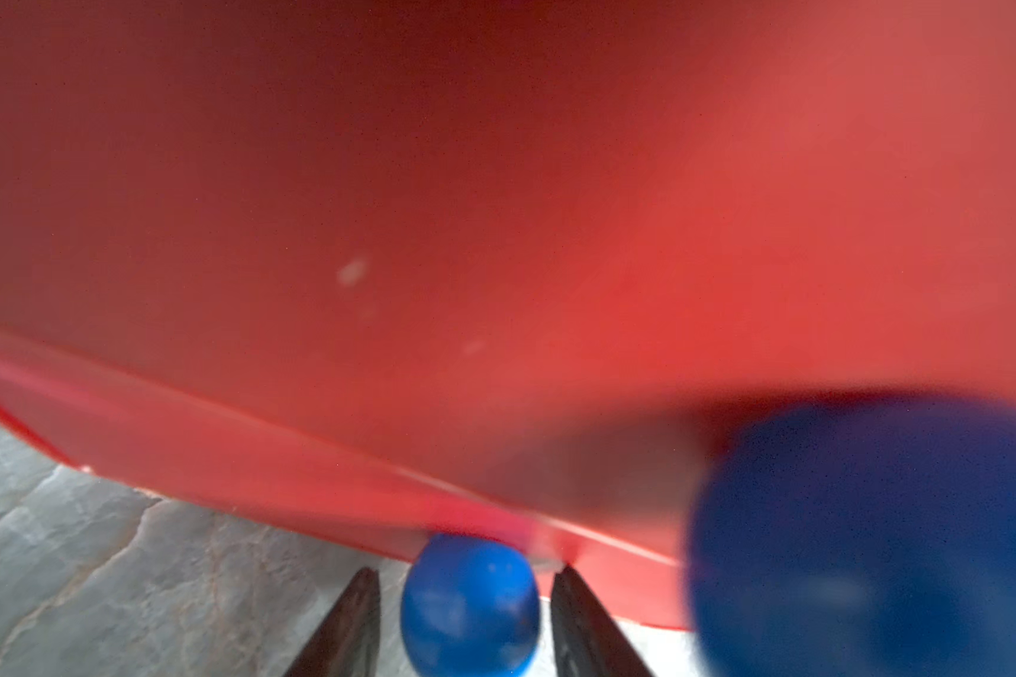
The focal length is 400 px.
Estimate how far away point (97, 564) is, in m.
0.093
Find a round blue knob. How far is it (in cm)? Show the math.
Pixel: (469, 602)
Edge pixels: (400, 607), (538, 632)
Size in pixels = √((538 − 400)² + (632 − 607)²) = 140 px
Physical size ≈ 2.9 cm
Depth = focal length × physical size ÷ size in pixels = 400 × 2.9 ÷ 140 = 8.3 cm
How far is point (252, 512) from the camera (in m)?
0.104
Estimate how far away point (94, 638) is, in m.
0.088
